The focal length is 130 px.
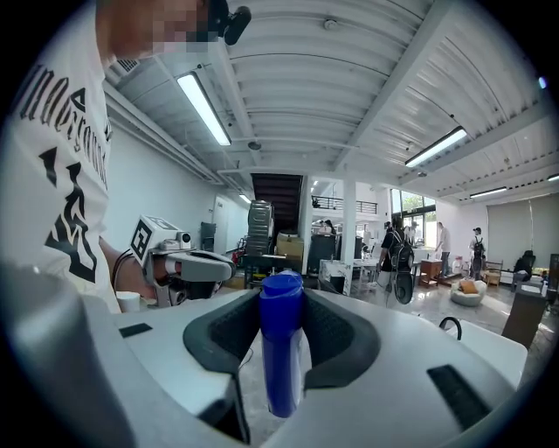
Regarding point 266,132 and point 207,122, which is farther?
point 266,132

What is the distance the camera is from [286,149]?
8.057ft

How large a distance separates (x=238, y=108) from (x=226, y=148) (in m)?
1.32

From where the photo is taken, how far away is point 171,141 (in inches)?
60.98

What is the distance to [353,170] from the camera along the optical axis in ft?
9.04

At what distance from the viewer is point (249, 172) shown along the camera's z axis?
3.00 metres

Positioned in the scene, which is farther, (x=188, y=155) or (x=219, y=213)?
(x=219, y=213)

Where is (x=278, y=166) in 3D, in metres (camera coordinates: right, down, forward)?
(-0.055, -1.267, 2.826)

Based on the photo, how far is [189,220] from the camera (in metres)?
2.80

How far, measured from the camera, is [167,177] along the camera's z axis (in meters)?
2.04

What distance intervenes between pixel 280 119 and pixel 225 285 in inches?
133.16

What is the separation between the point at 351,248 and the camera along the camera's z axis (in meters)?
2.59

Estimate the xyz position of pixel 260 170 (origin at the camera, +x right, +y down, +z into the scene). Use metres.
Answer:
(-0.454, -1.209, 2.873)

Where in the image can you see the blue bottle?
(282, 350)

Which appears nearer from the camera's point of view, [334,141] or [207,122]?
[207,122]

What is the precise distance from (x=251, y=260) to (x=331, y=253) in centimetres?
183.8

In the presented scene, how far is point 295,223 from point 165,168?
380.5 cm

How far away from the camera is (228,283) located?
2.70 m
